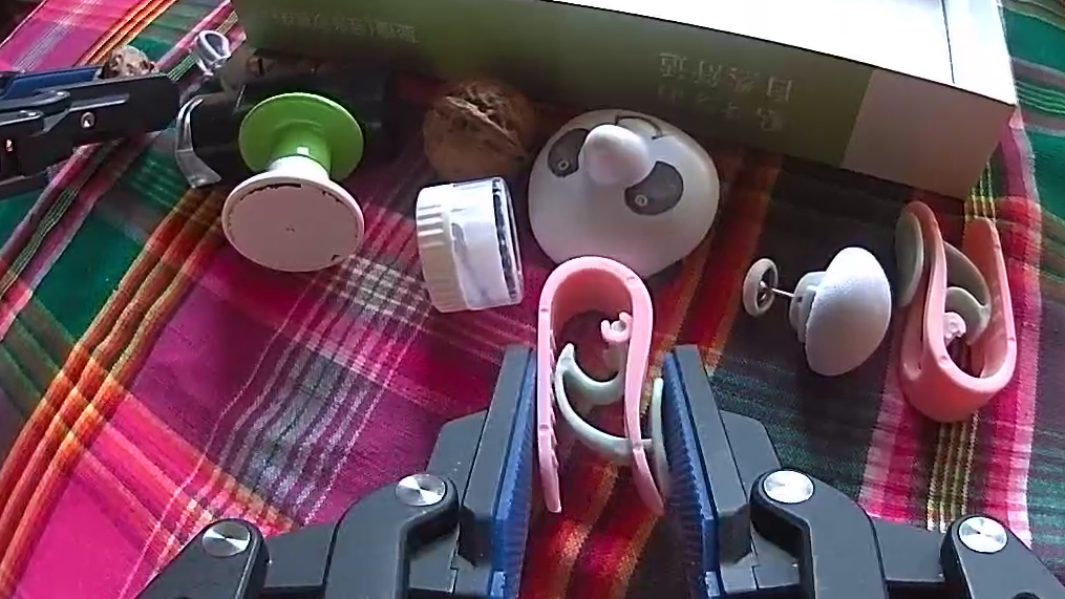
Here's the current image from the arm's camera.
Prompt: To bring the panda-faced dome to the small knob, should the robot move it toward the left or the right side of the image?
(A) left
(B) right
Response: (B) right

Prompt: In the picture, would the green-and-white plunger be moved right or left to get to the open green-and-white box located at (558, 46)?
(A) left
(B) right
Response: (B) right

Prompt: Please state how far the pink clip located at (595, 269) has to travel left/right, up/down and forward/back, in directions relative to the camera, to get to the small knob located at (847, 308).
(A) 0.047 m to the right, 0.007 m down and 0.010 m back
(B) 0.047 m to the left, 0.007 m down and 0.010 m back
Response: (A) 0.047 m to the right, 0.007 m down and 0.010 m back

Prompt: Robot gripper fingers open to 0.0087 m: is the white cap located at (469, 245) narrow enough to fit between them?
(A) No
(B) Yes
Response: (A) No

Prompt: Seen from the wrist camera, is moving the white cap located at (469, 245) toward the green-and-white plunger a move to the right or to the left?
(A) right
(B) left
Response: (B) left

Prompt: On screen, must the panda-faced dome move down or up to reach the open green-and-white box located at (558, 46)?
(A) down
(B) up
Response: (B) up

